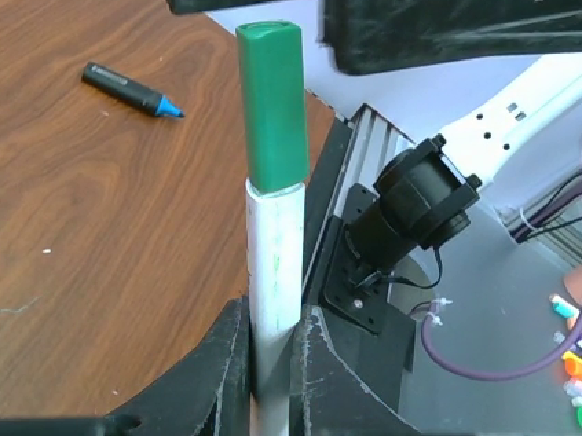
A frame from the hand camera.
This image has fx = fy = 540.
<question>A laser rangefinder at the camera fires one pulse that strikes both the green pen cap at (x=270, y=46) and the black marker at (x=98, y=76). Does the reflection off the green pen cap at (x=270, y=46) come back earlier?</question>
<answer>yes</answer>
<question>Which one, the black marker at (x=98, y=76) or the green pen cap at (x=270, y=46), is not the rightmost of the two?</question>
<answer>the black marker</answer>
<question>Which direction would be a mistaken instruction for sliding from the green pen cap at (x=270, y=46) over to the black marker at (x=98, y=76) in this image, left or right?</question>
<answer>right</answer>
